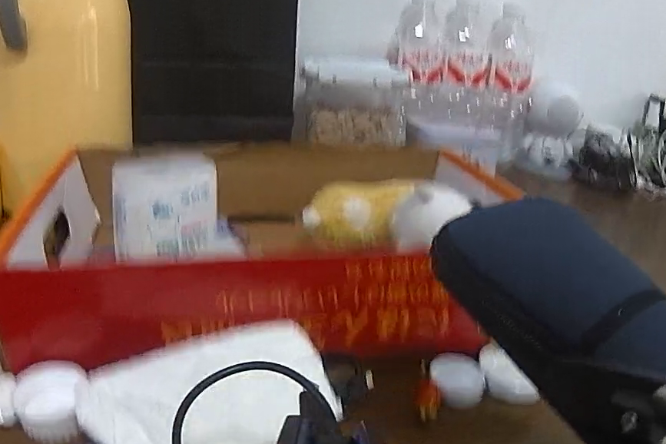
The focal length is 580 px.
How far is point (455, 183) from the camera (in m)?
0.479
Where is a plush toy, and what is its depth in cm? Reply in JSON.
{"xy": [385, 212], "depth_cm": 40.4}
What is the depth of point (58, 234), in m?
0.361
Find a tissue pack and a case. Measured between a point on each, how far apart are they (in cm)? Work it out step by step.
Tissue pack: pixel (164, 208), depth ≈ 33.5 cm
Case: pixel (554, 277), depth ≈ 17.6 cm
Offset across the image ≈ 18.0 cm
Depth offset = 33.5 - 17.6 = 15.9 cm
Distance = √(offset across the image² + depth offset²) = √(18.0² + 15.9²) = 24.0 cm
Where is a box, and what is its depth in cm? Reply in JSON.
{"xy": [200, 308], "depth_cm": 27.6}
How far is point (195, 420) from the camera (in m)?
0.236
